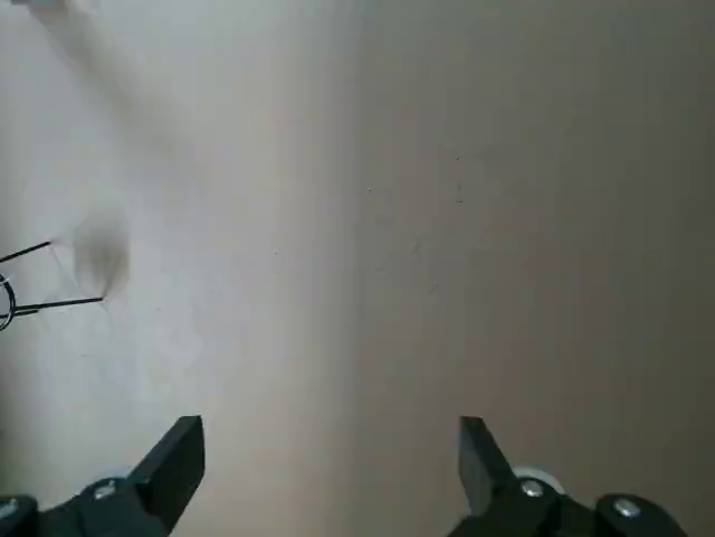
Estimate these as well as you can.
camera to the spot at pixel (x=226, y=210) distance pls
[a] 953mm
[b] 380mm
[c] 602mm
c
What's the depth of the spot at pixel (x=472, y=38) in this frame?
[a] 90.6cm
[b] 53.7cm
b
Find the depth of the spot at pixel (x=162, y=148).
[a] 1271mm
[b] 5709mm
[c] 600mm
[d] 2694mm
c
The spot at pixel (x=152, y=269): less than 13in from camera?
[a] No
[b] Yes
a
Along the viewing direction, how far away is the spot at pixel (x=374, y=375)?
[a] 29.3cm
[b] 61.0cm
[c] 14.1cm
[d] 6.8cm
b
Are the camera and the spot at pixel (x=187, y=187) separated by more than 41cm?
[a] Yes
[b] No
a
